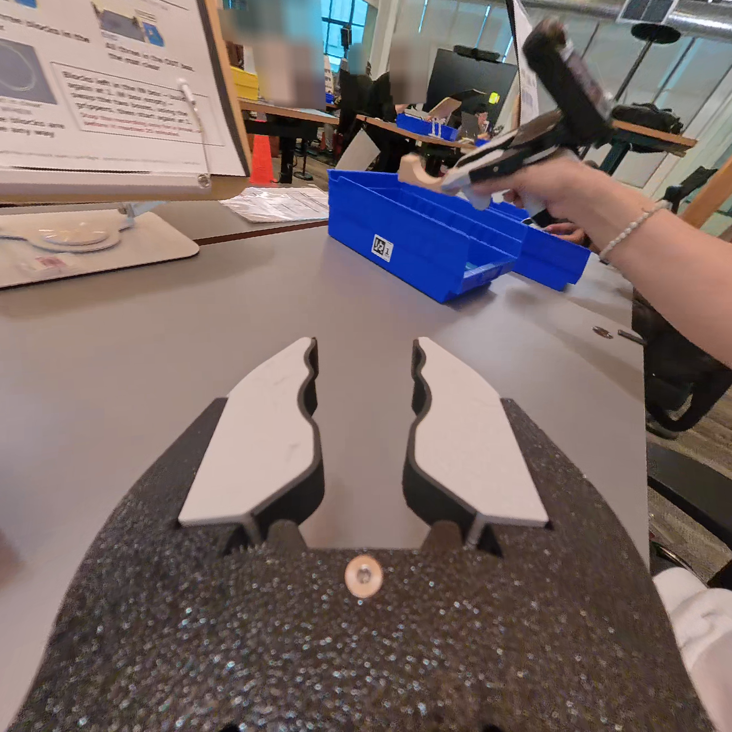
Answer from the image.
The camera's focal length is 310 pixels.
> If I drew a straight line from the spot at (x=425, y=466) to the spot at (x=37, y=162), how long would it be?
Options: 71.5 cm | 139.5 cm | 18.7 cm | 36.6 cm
36.6 cm
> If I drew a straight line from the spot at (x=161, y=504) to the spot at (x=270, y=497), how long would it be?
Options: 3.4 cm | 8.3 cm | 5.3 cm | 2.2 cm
2.2 cm
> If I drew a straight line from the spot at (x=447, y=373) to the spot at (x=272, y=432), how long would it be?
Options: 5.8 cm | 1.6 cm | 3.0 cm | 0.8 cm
5.8 cm
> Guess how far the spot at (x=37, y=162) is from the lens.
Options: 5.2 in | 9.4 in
9.4 in
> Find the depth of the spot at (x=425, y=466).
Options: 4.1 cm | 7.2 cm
7.2 cm
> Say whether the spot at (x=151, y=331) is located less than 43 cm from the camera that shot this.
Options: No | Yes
Yes
